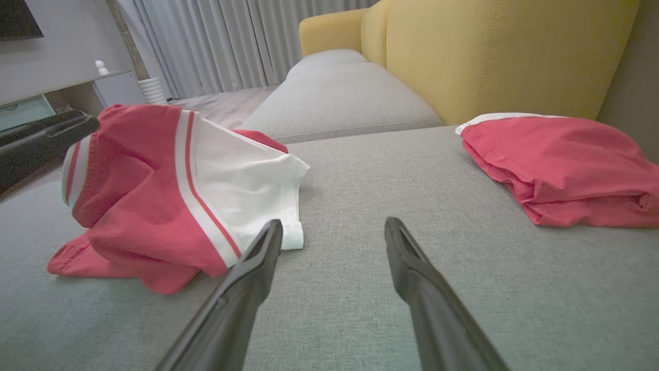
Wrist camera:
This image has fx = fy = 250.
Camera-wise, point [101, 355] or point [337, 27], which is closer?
point [101, 355]
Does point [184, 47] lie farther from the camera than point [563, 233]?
yes
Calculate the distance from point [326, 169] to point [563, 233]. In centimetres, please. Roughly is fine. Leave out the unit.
24
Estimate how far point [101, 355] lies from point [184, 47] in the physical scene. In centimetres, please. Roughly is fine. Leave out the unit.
411
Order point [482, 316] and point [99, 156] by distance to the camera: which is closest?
point [482, 316]
